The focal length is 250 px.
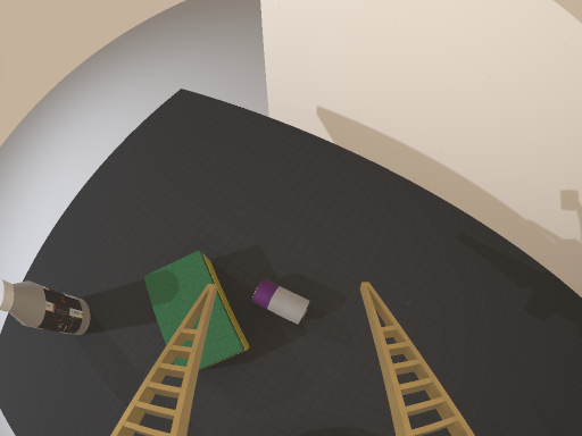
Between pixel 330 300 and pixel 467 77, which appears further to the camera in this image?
pixel 467 77

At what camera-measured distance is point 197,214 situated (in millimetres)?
293

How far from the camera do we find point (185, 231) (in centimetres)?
28.4

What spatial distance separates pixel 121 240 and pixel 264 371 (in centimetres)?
23.7

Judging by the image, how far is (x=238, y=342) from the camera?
200 millimetres

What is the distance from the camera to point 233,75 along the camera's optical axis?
1.907 metres

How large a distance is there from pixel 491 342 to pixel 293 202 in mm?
310

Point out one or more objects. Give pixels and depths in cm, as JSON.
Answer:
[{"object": "bottle", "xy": [44, 308], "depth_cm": 15.9}, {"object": "sponge", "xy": [179, 298], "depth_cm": 21.6}, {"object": "battery", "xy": [281, 301], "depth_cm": 22.5}]

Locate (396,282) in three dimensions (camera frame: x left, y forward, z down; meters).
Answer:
(-0.116, 0.257, 0.071)

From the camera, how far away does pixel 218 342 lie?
19.9 centimetres

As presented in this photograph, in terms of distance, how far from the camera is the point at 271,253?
272mm

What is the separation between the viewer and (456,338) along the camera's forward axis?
0.225 m

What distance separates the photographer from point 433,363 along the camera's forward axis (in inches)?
8.44

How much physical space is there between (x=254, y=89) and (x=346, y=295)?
75.99 inches

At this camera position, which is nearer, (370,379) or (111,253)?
(370,379)

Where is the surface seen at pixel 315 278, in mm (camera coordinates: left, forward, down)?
(-26, 260, 64)

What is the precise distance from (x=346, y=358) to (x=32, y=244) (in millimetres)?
2254
